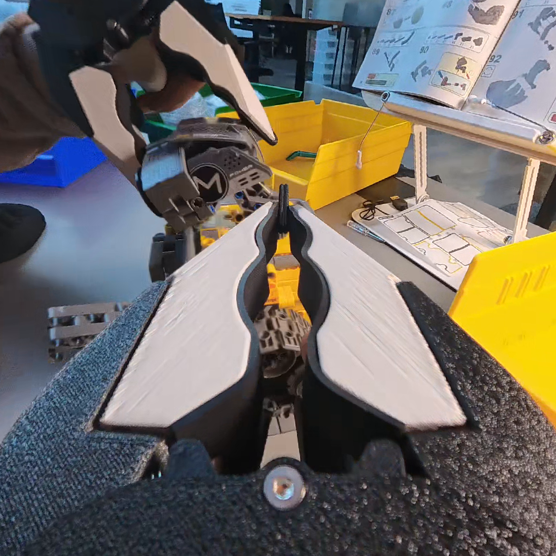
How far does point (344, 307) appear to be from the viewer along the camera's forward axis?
0.09 m

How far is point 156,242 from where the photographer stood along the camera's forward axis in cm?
22.2

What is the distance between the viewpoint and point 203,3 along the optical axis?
213 mm

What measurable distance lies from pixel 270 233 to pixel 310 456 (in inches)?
6.67

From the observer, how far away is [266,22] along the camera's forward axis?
319.9 cm

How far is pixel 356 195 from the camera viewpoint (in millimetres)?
597

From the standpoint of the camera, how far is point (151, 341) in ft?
0.27

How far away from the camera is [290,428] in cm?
25.8

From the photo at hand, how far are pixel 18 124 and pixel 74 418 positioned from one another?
34.3cm

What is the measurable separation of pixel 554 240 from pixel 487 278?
75mm

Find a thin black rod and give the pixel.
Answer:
[283, 196]

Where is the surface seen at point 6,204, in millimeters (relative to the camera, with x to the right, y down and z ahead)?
(-335, -94, 472)

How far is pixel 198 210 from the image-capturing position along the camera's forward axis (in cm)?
20.2

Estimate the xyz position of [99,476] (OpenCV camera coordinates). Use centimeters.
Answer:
(-2.6, 2.9, 6.0)
